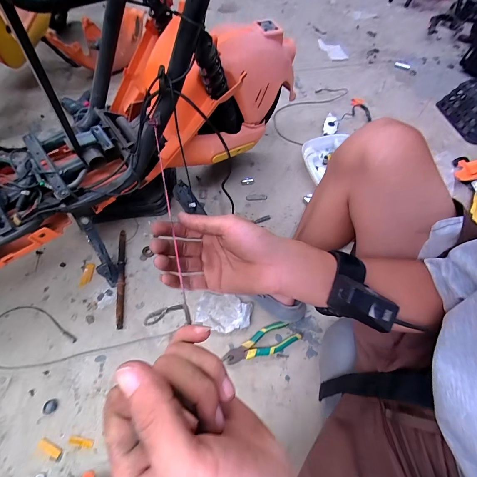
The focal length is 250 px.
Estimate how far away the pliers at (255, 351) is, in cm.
59.2
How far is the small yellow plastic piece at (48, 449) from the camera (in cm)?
49.0
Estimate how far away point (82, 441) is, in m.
0.49
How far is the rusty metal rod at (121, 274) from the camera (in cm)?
68.0
